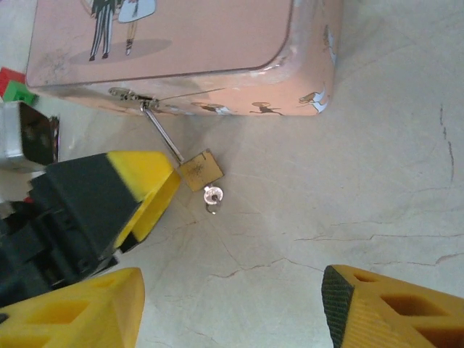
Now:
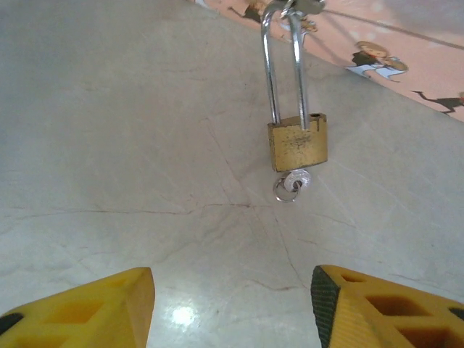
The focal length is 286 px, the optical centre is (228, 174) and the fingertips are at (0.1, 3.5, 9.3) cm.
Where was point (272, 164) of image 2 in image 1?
[190, 190]
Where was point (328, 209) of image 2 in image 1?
[240, 207]
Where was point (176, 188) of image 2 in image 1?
[156, 224]
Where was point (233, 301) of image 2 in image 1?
[204, 294]
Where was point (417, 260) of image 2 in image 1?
[308, 223]
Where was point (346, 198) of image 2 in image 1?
[248, 195]
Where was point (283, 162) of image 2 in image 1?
[193, 185]
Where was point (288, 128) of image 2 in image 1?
[186, 164]
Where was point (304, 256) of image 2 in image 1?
[236, 246]
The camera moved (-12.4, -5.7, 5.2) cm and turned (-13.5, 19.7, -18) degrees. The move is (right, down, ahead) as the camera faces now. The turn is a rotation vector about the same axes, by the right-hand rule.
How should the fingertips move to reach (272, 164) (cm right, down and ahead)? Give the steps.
Match in image 1: (190, 190)
Lens distortion: small
Without the rotation = (190, 190) rotated by (13.5, -19.7, 18) degrees = (88, 89)
Parallax in x = 88 - 272 = -184 px
Pixels from centre = 88 - 228 = -140 px
Depth = (focal length * move right - pixels from centre * move ahead) / parallax = (286 * (-12.4) - (-140) * 5.2) / (-184) = (-3546.4 - (-728)) / (-184) = -2818.4 / (-184) = 15.3 cm
Right of the camera = (x - centre x) * depth / focal length = (272 - 228) * 15.3 / 286 = 2.4 cm
Down from the camera = (y - centre y) * depth / focal length = (164 - 174) * 15.3 / 286 = -0.5 cm
From the fingertips = (right, down, depth) - fingertips = (2.4, -0.5, 15.3) - (0.1, 3.5, 9.3) = (2.3, -4.0, 6.0) cm
If I closed now, would that point be between the fingertips? no
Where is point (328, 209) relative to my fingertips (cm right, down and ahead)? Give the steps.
Match in image 1: (240, 207)
Lens distortion: small
Without the rotation = (240, 207) rotated by (13.5, -19.7, 18) degrees = (140, 126)
Parallax in x = 140 - 328 = -188 px
Pixels from centre = 140 - 228 = -88 px
Depth = (focal length * move right - pixels from centre * move ahead) / parallax = (286 * (-12.4) - (-88) * 5.2) / (-188) = (-3546.4 - (-457.6)) / (-188) = -3088.8 / (-188) = 16.4 cm
Right of the camera = (x - centre x) * depth / focal length = (328 - 228) * 16.4 / 286 = 5.7 cm
Down from the camera = (y - centre y) * depth / focal length = (209 - 174) * 16.4 / 286 = 2.0 cm
From the fingertips = (right, down, depth) - fingertips = (5.7, 2.0, 16.4) - (0.1, 3.5, 9.3) = (5.6, -1.5, 7.1) cm
If I closed now, would that point be between the fingertips? no
